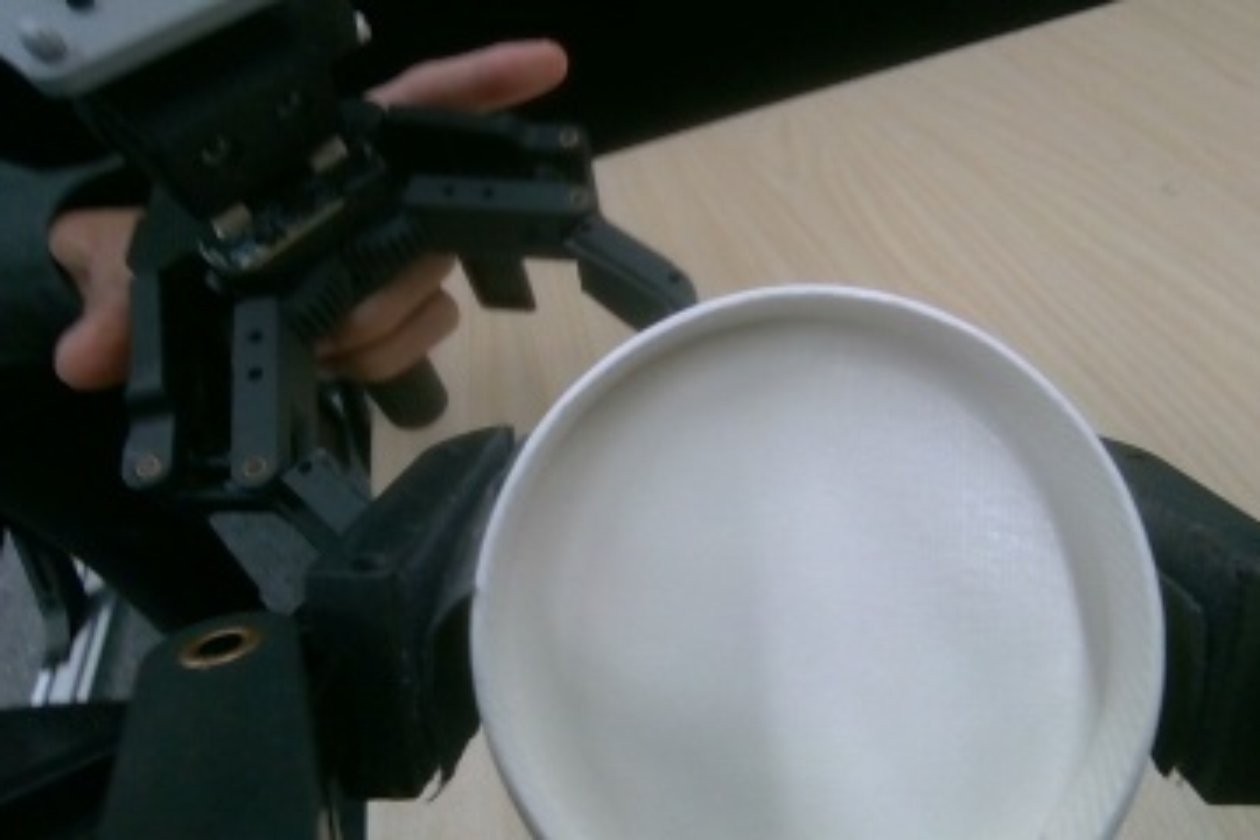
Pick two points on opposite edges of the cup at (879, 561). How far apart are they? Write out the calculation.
Physical size: about 6.4 cm
Endpoints: (481, 561), (1153, 561)
Size in pixels = 1153 - 481 = 672 px
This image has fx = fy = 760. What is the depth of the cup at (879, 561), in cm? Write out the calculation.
Distance from the camera = focal length * physical size / size in pixels = 760 * 6.4 / 672 = 7.2 cm
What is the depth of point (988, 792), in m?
0.074
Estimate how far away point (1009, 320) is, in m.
0.322
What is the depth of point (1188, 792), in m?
0.202
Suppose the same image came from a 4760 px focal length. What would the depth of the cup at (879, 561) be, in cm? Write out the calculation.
Distance from the camera = focal length * physical size / size in pixels = 4760 * 6.4 / 672 = 45.3 cm
